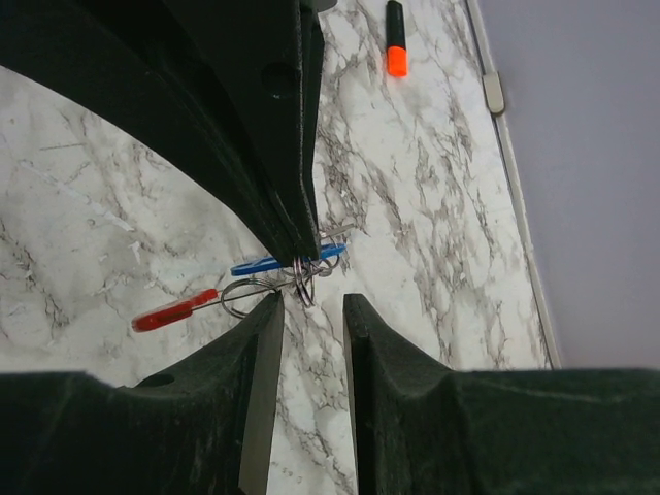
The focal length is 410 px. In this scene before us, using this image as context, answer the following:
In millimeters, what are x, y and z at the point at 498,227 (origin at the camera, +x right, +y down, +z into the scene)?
(244, -32, 593)

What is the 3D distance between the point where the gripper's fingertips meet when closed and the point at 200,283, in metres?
0.24

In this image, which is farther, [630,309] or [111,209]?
[630,309]

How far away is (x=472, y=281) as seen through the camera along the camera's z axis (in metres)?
0.55

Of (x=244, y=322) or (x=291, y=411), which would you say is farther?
(x=291, y=411)

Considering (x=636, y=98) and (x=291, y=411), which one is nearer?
(x=291, y=411)

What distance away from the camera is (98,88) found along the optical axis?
0.07 meters

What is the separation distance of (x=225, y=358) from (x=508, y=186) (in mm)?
644

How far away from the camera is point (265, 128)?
0.305 feet

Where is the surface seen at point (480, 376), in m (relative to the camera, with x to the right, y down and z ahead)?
(0.012, 0.011, 0.034)

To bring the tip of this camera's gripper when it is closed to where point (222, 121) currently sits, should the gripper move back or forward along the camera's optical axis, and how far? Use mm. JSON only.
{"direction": "back", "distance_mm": 57}

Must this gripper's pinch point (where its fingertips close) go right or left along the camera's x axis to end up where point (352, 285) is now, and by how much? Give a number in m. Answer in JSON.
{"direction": "right", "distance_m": 0.029}

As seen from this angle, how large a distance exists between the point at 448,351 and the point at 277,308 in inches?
16.78

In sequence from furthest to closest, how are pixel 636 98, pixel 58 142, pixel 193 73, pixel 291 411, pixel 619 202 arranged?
pixel 619 202 > pixel 636 98 > pixel 291 411 > pixel 58 142 > pixel 193 73

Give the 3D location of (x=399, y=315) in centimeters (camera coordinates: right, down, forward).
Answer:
(7.9, 7.7, 47.6)

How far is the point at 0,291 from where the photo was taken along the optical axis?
293mm

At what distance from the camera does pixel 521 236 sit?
0.62 metres

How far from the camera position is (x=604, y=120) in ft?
1.74

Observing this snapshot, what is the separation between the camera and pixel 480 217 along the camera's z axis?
1.885ft

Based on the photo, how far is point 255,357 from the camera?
0.295 feet

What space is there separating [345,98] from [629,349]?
508 mm

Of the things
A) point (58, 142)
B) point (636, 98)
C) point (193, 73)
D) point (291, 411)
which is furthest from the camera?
point (636, 98)

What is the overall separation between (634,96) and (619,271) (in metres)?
0.23

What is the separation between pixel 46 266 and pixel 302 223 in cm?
27.8

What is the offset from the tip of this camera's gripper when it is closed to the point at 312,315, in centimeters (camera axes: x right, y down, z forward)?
(-1.3, 4.9, 27.0)

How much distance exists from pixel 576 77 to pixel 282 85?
61.4 cm

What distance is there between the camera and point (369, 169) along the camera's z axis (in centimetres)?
48.3
